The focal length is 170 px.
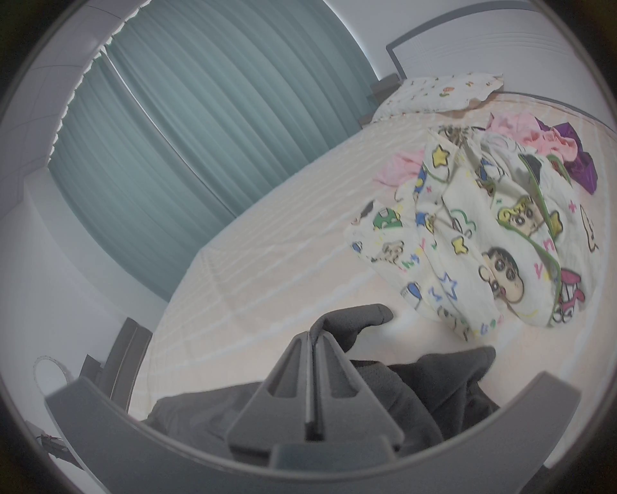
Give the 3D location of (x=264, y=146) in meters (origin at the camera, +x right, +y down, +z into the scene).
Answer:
(-0.340, -0.775, 1.148)

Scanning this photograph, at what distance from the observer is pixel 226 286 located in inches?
16.67

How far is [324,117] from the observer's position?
3.656 feet

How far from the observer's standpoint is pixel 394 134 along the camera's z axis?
51.7cm

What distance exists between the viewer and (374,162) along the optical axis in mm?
441

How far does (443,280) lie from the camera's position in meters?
0.125

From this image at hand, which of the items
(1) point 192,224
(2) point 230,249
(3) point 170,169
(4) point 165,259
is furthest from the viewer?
(4) point 165,259

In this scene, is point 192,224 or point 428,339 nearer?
point 428,339

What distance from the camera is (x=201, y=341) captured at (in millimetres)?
311

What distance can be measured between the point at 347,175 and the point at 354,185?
0.101 metres

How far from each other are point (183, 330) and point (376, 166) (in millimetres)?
744

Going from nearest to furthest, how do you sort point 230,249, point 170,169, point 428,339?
point 428,339 → point 230,249 → point 170,169

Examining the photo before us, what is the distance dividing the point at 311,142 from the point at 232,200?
31.70 inches

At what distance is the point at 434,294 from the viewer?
132mm

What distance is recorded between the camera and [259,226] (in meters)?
0.626

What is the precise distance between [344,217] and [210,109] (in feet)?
4.552

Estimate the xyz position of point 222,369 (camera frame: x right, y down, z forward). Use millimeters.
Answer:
(-146, 207, 224)

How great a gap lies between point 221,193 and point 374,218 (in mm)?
1372

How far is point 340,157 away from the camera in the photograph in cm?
68.5

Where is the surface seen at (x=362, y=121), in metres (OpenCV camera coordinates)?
(0.445, -1.043, 1.142)

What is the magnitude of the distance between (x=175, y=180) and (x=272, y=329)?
5.092 ft

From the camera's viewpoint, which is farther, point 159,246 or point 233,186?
point 159,246

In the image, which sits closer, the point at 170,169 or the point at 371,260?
the point at 371,260
